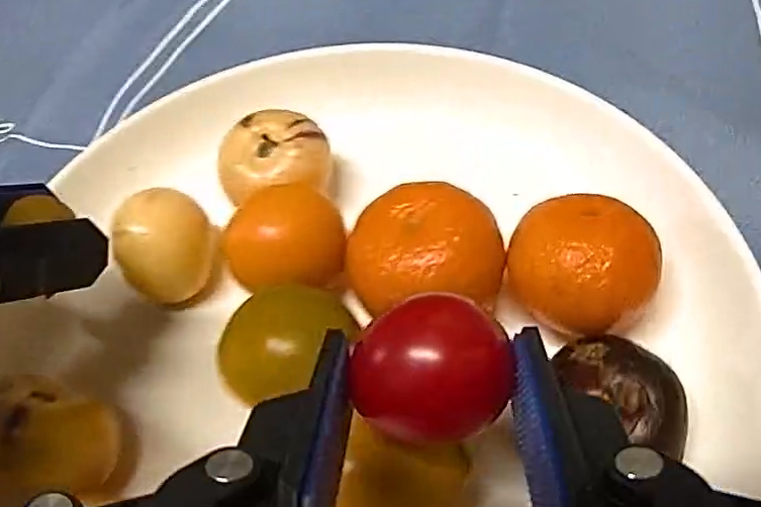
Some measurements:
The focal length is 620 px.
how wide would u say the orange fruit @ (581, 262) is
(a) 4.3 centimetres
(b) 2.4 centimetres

a

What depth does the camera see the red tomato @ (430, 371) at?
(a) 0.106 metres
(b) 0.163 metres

a

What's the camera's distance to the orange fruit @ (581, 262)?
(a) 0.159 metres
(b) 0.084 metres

a

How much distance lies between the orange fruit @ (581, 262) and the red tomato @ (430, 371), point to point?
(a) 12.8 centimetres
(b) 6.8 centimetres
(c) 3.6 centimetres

b

